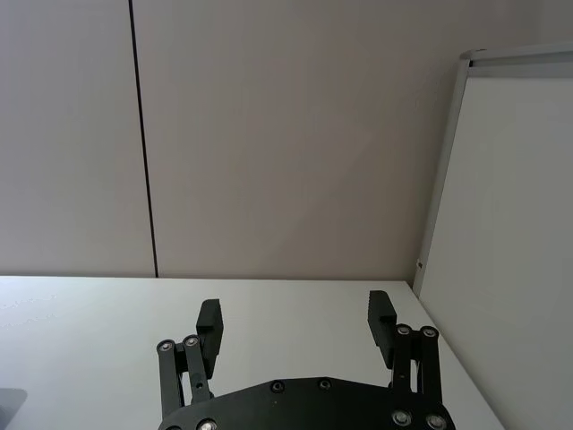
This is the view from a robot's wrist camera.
Q: distance from camera to the surface at x=158, y=232?
A: 39 inches
B: 22 inches
C: 12 inches
D: 7 inches
A: B: 22 inches
Q: I need to know if the surface at x=235, y=284 is closer than 30 inches to the camera.
A: Yes
B: No
A: A: Yes
Q: camera to the surface at x=55, y=213 distance pls
A: 21 inches
B: 33 inches
A: A: 21 inches
Q: Judging from the image, how far is the surface at x=55, y=213 from the surface at x=158, y=232?
A: 13 inches
B: 6 inches
C: 3 inches
A: B: 6 inches
Q: How much distance separates the camera from the surface at x=374, y=179?
A: 21 inches
B: 33 inches
A: A: 21 inches
Q: How far is the surface at x=331, y=64 to the surface at x=84, y=153?
A: 15 inches
B: 5 inches
C: 9 inches
D: 24 inches
A: A: 15 inches
Q: Along the viewing direction, how far away is the surface at x=331, y=64?
A: 18 inches
B: 29 inches
A: A: 18 inches
